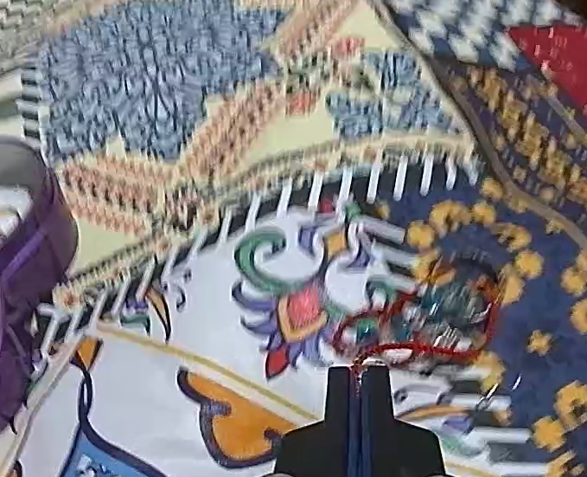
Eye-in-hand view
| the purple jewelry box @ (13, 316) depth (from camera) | 15.1 centimeters |
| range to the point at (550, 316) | 13.9 centimeters |
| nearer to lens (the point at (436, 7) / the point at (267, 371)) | the point at (267, 371) |
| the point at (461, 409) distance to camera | 12.2 centimeters |
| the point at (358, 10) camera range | 23.4 centimeters |
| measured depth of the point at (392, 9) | 24.3 centimeters |
